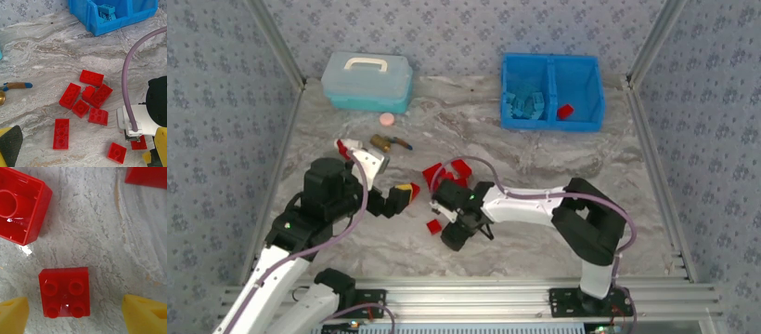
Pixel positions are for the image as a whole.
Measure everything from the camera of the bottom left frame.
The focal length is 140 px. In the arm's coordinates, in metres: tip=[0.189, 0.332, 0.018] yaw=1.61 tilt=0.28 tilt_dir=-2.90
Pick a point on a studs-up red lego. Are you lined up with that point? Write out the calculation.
Studs-up red lego: at (64, 292)
Going straight down, the gripper lands at: (75, 302)
Offset right in the image ~ -0.007 m
Offset up in the image ~ 0.009 m
Image right, in the arm's axes = (cos(yaw), sin(yaw)) = (cos(1.61), sin(1.61)) = (-0.039, 0.999)
Image up, in the arm's axes = (-sin(yaw), cos(yaw)) = (-0.999, -0.039)
Move = offset right * image right + offset up * image up = -0.007 * (-0.039, 0.999) + 0.009 * (-0.999, -0.039) = (-0.009, -0.007) m
Goal = tip + move = (0.189, 0.332) + (-0.009, -0.007) = (0.180, 0.325) m
Distance to move = sqrt((-0.009)**2 + (-0.007)**2) = 0.011 m
Lined up (within 0.02 m)? 0.011 < 0.02, so yes
